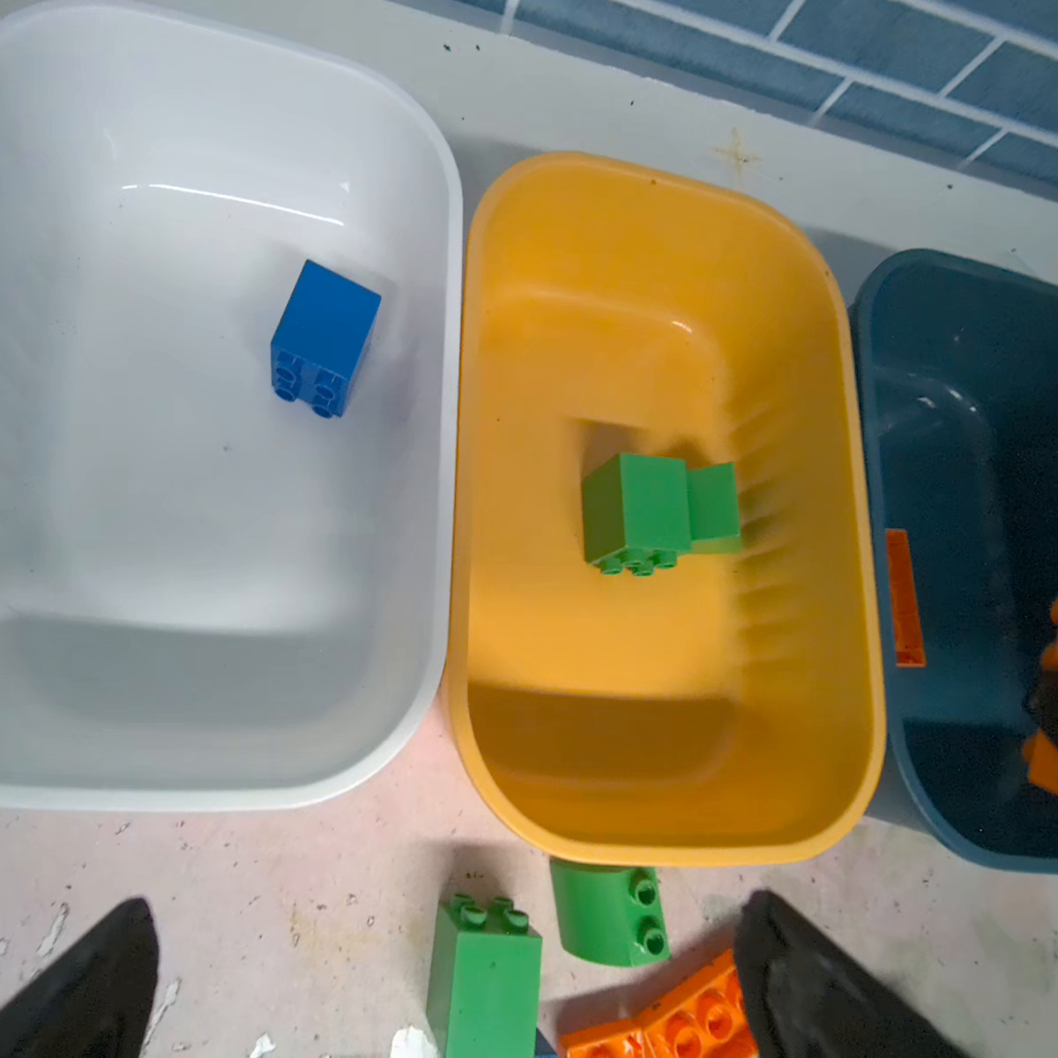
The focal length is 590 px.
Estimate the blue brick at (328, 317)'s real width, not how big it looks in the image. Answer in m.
0.032 m

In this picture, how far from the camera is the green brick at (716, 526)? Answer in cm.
24.9 cm

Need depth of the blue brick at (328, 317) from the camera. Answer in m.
0.226 m

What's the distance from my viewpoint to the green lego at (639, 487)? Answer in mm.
241 mm

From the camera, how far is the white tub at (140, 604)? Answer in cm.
22.3 cm

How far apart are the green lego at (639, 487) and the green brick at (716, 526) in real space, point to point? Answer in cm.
3.8 cm

